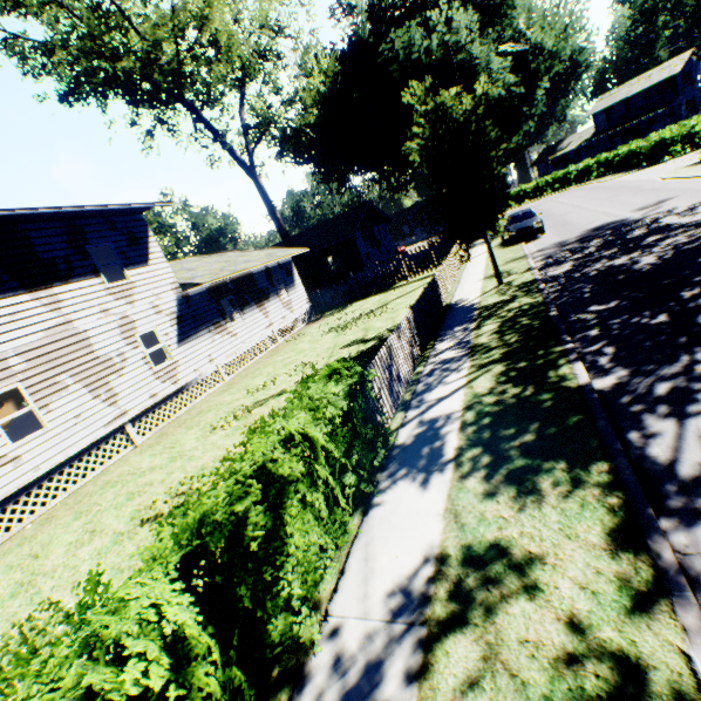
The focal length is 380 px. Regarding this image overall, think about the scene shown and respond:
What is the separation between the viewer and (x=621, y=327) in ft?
25.1

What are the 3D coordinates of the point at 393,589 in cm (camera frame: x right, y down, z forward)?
(46, 254, 400)

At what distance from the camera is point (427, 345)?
11070mm

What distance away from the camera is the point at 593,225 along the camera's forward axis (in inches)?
734

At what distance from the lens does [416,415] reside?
734 cm

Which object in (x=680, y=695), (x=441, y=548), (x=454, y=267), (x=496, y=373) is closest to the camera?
(x=680, y=695)

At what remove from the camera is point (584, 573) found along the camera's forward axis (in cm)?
338

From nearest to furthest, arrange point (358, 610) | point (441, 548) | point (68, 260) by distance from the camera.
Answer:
point (358, 610) < point (441, 548) < point (68, 260)

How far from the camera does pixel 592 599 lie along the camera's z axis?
125 inches

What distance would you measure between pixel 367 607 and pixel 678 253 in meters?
12.2

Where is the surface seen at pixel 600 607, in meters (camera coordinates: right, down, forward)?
(2.06, 2.11, 3.09)

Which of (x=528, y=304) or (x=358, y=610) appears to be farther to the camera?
(x=528, y=304)

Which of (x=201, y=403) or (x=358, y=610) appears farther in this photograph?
(x=201, y=403)

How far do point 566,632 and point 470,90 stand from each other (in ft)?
134

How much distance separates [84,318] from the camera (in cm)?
1280

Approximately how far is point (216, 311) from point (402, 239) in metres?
63.3

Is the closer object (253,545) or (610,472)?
(253,545)

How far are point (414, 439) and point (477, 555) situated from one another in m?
2.69

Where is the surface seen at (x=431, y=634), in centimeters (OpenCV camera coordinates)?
(74, 257, 341)

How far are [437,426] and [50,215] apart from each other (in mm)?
13660

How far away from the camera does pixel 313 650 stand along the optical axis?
3722 mm

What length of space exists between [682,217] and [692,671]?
16411 millimetres

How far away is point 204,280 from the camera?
16.5 m
